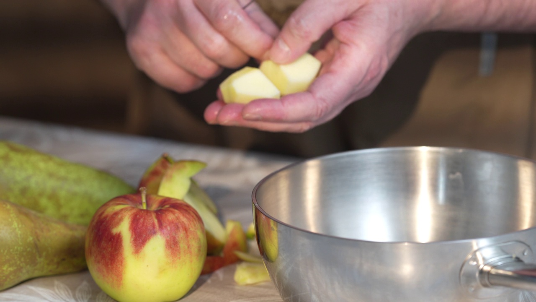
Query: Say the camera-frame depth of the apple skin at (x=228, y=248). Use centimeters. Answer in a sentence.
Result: Seen from the camera, the apple skin at (x=228, y=248) lies at a depth of 55.1 centimeters.
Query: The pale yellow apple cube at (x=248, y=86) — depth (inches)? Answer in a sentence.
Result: The pale yellow apple cube at (x=248, y=86) has a depth from the camera of 22.2 inches.
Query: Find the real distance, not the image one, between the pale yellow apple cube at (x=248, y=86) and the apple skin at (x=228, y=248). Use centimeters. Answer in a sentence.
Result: Measured point to point, the pale yellow apple cube at (x=248, y=86) and the apple skin at (x=228, y=248) are 11.1 centimeters apart.
